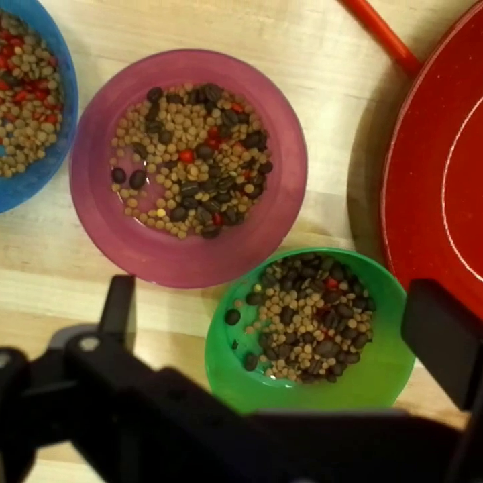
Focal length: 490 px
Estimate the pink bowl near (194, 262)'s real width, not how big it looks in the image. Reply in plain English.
About 12.1 centimetres, judging by the image.

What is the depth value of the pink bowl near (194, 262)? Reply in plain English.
I'd say 28.3 centimetres.

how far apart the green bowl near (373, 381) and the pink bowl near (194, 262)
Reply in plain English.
13.0 centimetres or so.

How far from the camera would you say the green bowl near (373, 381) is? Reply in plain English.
Around 29.7 centimetres.

